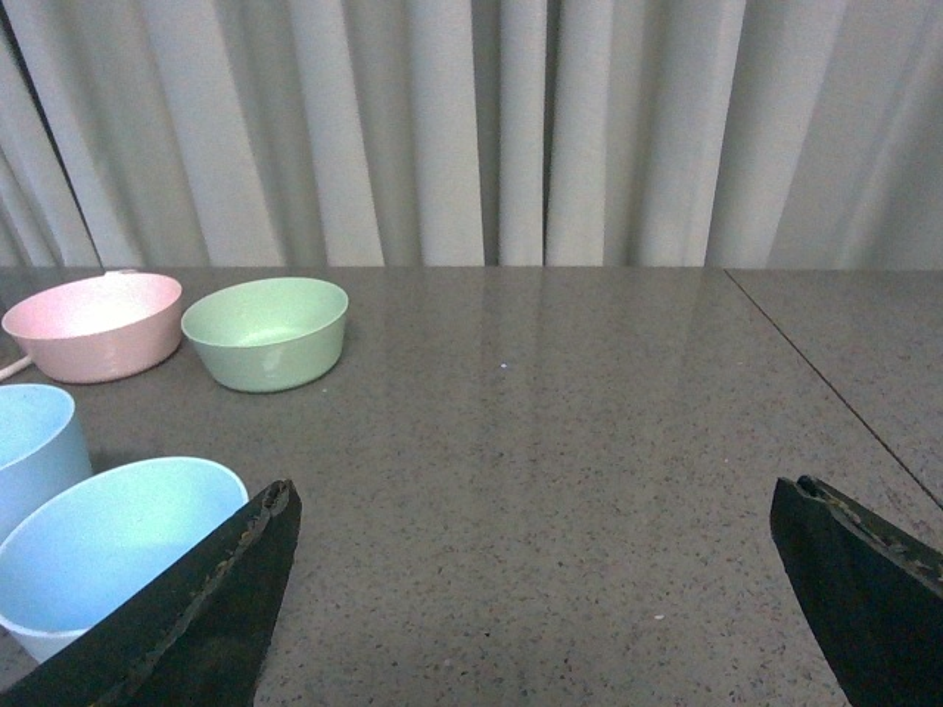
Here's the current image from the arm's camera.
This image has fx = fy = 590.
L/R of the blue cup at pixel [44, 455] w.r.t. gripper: left
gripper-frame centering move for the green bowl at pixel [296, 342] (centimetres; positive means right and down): (-12.6, 11.6)
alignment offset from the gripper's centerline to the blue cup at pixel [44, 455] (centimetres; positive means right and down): (-18.4, 8.4)
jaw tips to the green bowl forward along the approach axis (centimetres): 26.9
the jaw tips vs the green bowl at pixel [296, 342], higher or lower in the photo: lower
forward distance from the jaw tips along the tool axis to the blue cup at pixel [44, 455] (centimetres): 11.1
